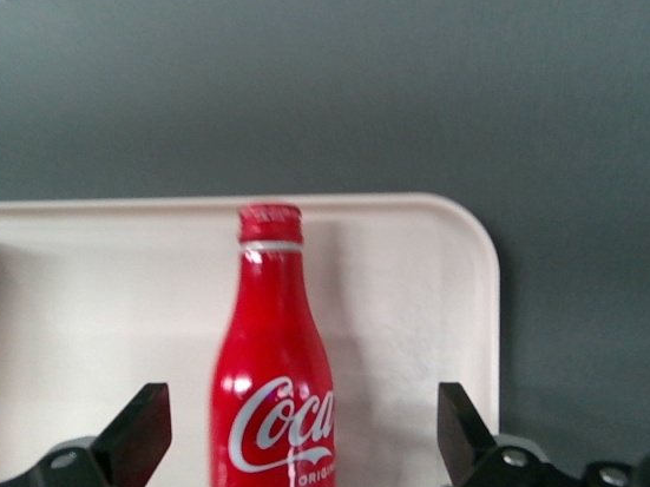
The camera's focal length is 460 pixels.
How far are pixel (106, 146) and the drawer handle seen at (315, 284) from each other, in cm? Not visible
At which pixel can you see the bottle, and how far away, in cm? (273, 376), 17.1 centimeters
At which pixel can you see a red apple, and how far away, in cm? Red apple not found
